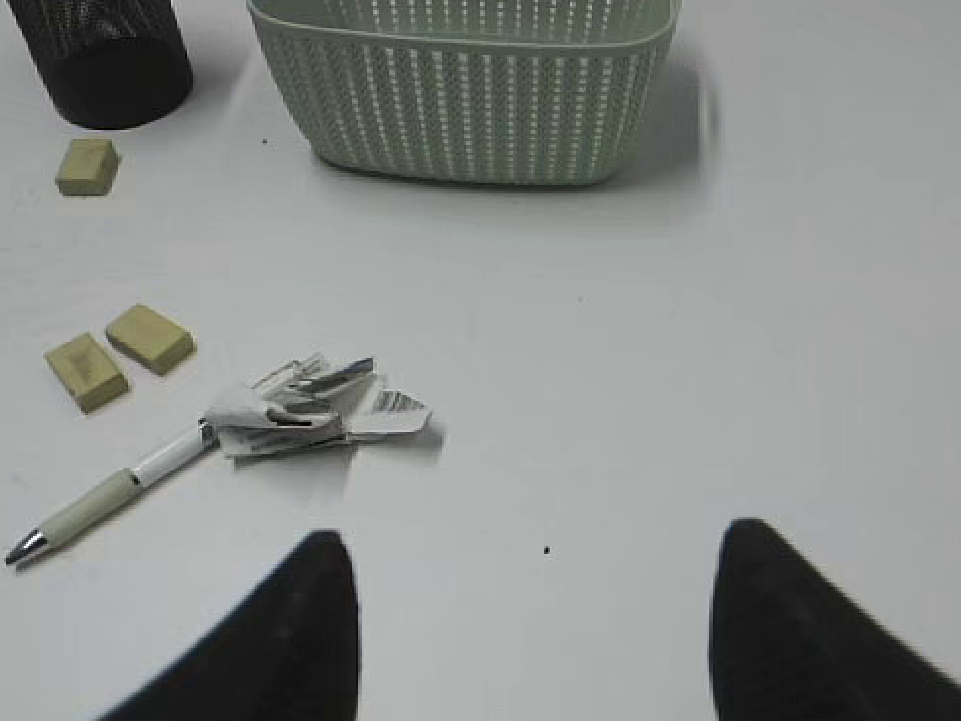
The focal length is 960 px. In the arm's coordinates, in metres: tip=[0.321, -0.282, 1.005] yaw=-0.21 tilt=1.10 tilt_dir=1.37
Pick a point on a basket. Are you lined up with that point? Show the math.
Basket: pixel (466, 63)
Where the gripper would land if lowered vertically: below the picture
Error right in the picture ~ -0.029 m
Error up in the picture ~ 0.339 m
Picture right, in the arm's axes = (cos(yaw), sin(yaw)) = (cos(-0.21), sin(-0.21)) = (0.978, -0.208)
Picture up, in the arm's axes = (-sin(yaw), cos(yaw)) = (0.208, 0.978)
Move = error right * picture right + error up * picture up = -0.029 * (0.978, -0.208) + 0.339 * (0.208, 0.978) = (0.042, 0.338) m
Target = tip + move = (0.321, -0.282) + (0.042, 0.338) = (0.363, 0.056) m
Distance to move = sqrt(0.042**2 + 0.338**2) = 0.341 m
Lined up (within 0.02 m)? 0.341 >= 0.02, so no
